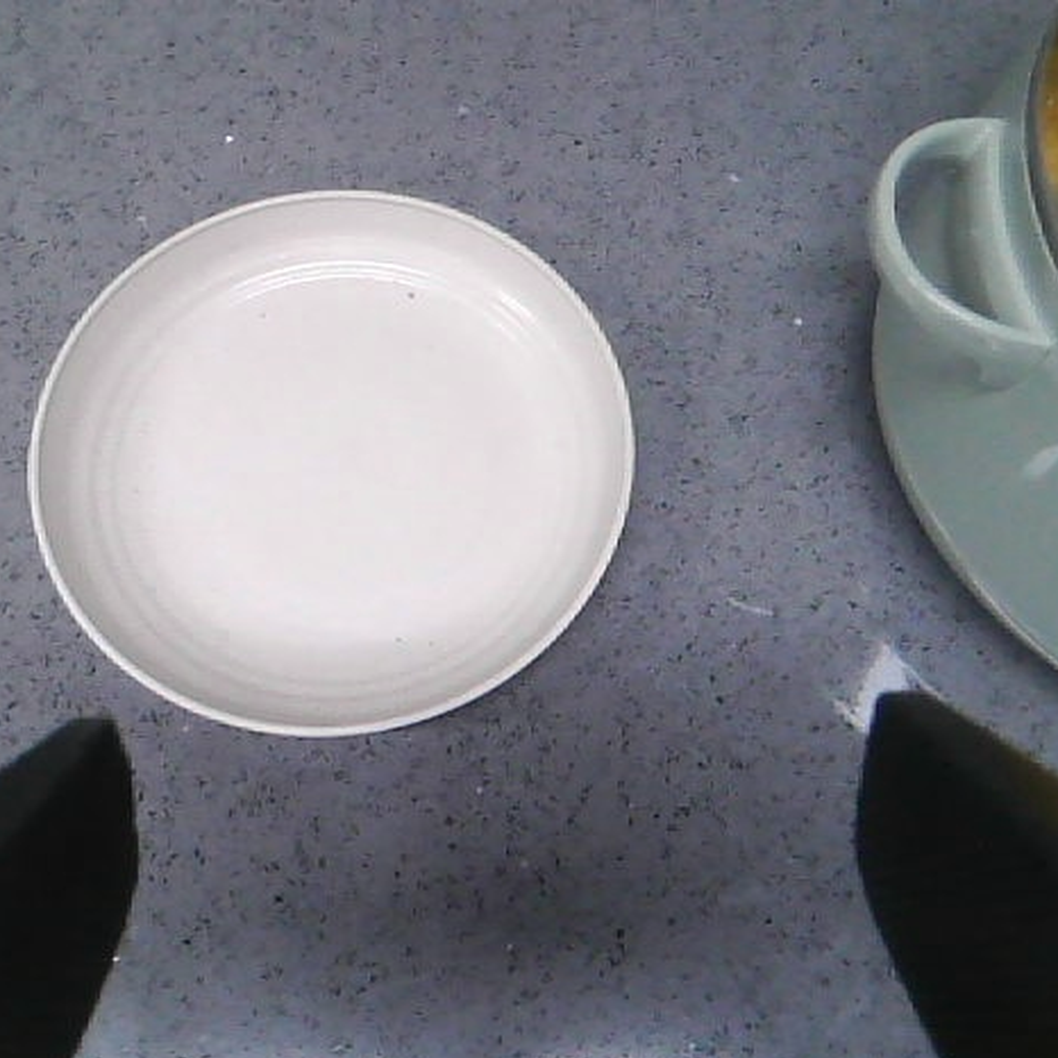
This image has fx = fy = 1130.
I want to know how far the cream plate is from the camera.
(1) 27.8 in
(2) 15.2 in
2
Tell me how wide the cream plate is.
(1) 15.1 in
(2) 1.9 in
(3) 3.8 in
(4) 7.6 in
4
